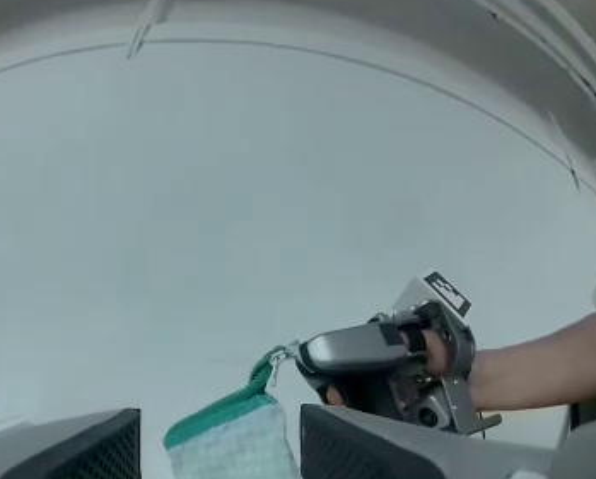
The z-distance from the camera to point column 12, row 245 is 44.6 centimetres.
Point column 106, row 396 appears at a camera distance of 41.4 centimetres.
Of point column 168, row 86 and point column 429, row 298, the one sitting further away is point column 168, row 86.
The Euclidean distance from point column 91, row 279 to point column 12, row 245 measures 30.1 centimetres.
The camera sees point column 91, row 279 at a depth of 49.1 centimetres.
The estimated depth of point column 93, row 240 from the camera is 52.3 centimetres.
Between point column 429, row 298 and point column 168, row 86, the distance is 92.9 centimetres.
